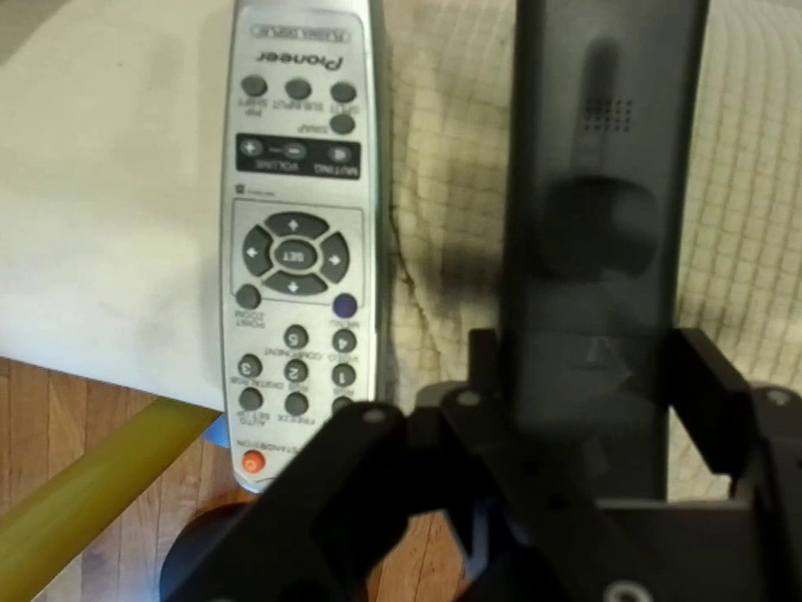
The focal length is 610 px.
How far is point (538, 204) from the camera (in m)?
0.165
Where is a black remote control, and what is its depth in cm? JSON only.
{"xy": [598, 293], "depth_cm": 16.7}
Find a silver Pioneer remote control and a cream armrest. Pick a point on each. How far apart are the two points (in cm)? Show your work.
Silver Pioneer remote control: at (297, 208), depth ≈ 17.4 cm
Cream armrest: at (97, 227), depth ≈ 20.2 cm
Difference in the image plane ≈ 7.4 cm
Depth difference = 20.2 − 17.4 = 2.8 cm
Distance = √(difference in the image plane² + depth difference²) = √(7.4² + 2.8²) = 7.9 cm
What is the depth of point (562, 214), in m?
0.164
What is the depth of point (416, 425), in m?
0.123
